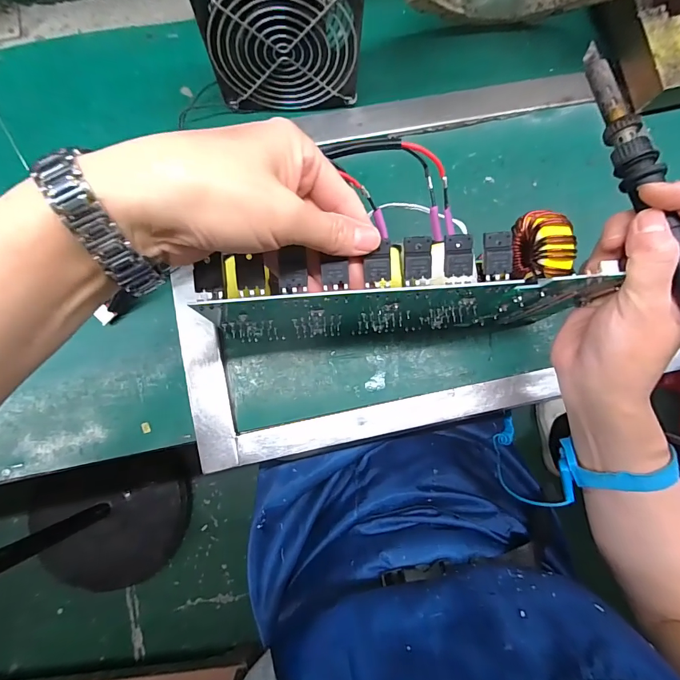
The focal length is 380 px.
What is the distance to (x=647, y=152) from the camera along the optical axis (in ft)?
0.71

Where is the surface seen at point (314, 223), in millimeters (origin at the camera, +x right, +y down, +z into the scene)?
(-12, -53, 171)

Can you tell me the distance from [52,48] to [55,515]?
1.14m

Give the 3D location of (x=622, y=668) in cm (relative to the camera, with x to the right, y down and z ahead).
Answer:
(12.7, 14.8, 17.0)

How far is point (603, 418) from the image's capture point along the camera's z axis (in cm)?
24.0

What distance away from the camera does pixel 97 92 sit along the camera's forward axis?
355 mm

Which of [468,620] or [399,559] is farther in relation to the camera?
[399,559]

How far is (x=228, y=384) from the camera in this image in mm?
316

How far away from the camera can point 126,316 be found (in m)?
0.32

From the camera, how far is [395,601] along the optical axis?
23.7 cm

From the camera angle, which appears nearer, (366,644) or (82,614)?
(366,644)

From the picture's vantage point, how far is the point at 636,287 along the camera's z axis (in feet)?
0.67

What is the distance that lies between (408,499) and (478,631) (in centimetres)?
16.7

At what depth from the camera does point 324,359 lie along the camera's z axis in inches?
12.83

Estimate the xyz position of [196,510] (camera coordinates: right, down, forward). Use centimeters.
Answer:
(-38.6, 45.8, 102.0)

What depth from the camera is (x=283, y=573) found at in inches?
15.72

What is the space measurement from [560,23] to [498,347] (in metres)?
0.33

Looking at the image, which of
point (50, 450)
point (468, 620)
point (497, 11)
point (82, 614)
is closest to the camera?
point (468, 620)

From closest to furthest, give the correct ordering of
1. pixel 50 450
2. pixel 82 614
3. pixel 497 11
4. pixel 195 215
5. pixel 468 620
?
pixel 195 215 → pixel 468 620 → pixel 50 450 → pixel 497 11 → pixel 82 614

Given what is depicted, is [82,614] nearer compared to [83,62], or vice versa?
[83,62]

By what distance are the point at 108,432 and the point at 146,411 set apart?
0.03 m

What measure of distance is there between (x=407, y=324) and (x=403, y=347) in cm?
2.1

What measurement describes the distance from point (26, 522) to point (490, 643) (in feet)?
4.29
